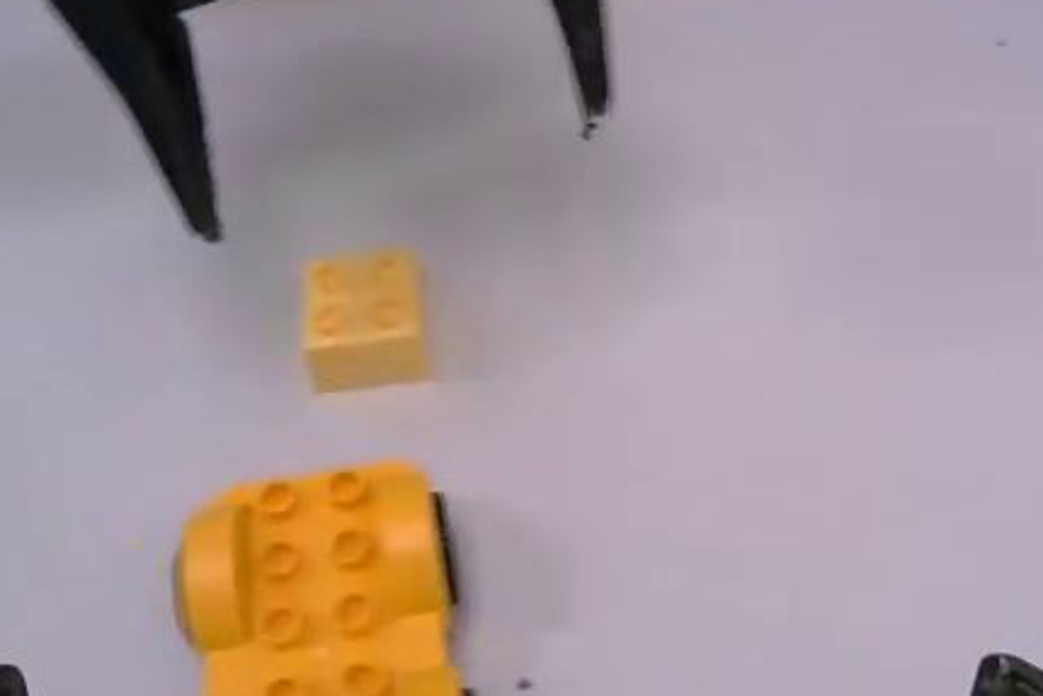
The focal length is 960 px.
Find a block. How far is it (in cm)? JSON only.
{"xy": [365, 333], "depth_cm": 25.8}
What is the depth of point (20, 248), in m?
0.316
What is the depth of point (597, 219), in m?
0.310
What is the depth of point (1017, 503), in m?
0.237
